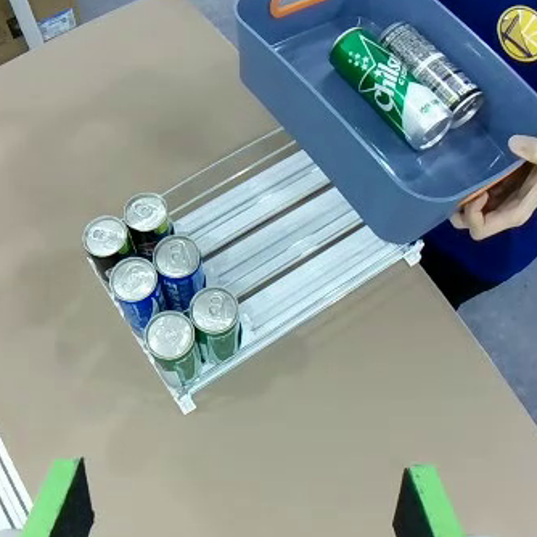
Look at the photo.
From the image, the width of the green can located at (x=214, y=307) is estimated at four centimetres.
The dark blue bin located at (x=401, y=188) is at a depth of forty-three centimetres.
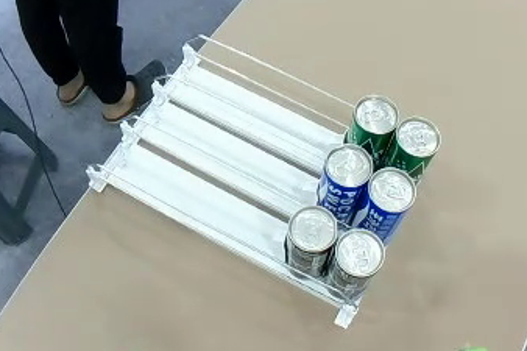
The black-and-silver can located at (x=359, y=255) is at a depth of fifty-seven centimetres.
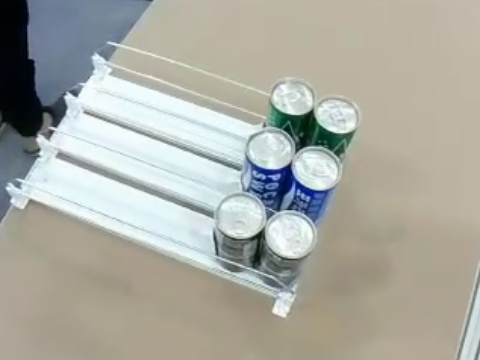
The green can located at (x=335, y=124) is at a depth of fifty-eight centimetres.
